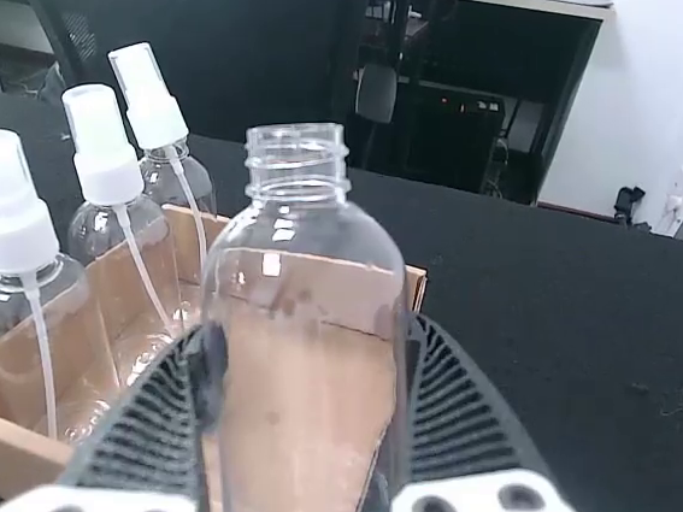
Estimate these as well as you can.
From the viewpoint of this photo, the surface at (542, 101) is 5 ft away.
In camera coordinates, the surface at (572, 5) has a depth of 5 ft.
The camera sees the surface at (431, 115) at a depth of 5 ft.
Between the surface at (561, 63) and the surface at (164, 252), the greater distance from the camera belongs to the surface at (561, 63).
In this image, the depth of the surface at (446, 113) is roughly 5 ft.
The distance separating the surface at (164, 252) and the surface at (572, 5) is roughly 5 ft.
